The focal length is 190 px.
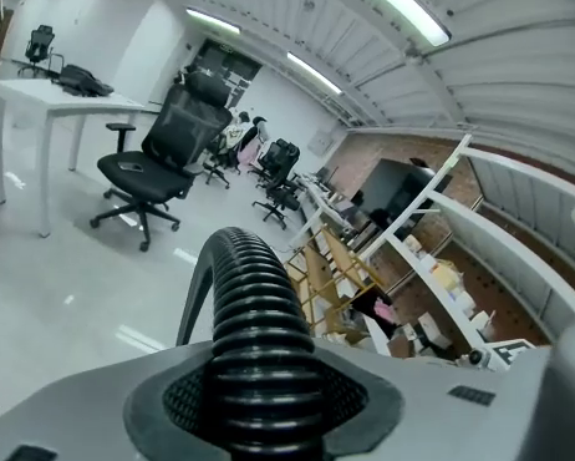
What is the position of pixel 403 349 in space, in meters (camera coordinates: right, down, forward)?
(0.636, 0.609, 0.825)

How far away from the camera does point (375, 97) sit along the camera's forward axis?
3298mm

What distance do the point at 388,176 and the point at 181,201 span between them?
2.369 meters

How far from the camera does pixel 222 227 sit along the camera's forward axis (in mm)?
1956

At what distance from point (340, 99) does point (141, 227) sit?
4869 millimetres

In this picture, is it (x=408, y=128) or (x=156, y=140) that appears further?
(x=408, y=128)

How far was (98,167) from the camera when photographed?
765 mm

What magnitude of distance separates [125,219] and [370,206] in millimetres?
2441

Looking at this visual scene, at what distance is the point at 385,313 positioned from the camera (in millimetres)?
1166

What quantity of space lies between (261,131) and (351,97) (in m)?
2.319

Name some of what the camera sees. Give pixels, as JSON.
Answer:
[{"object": "hose", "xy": [250, 292]}]

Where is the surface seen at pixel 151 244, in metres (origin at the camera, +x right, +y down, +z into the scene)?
(-0.979, 0.090, 1.150)

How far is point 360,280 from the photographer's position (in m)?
1.261

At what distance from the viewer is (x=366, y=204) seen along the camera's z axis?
2.255 meters

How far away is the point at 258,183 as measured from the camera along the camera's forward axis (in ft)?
13.914

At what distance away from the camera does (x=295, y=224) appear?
3.710m

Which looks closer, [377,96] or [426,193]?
[426,193]

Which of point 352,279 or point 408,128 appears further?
point 408,128
